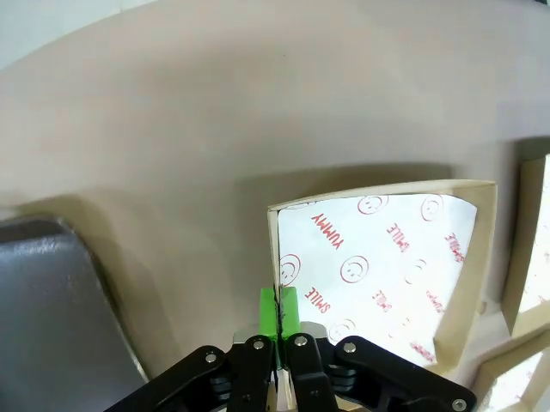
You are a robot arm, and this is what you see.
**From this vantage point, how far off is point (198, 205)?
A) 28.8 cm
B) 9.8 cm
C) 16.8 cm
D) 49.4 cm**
C

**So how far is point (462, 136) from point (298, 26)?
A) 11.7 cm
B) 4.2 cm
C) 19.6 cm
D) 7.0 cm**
A

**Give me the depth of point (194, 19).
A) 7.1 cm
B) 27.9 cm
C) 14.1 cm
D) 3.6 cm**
C

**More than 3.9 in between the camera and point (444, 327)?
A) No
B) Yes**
B

